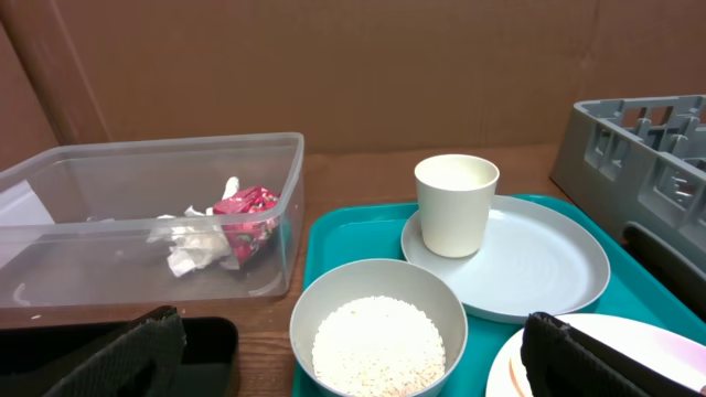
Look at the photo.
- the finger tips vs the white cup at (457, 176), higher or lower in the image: lower
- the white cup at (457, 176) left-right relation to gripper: right
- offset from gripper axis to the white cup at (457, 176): right 0.104 m and down 0.066 m
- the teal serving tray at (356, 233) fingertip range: 0.315 m
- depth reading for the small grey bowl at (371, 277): 0.300 m
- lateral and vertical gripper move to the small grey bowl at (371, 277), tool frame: right 0.015 m and down 0.119 m
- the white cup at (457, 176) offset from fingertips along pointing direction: 0.262 m
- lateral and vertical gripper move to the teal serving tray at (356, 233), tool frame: right 0.003 m and down 0.143 m
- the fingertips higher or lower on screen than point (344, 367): higher
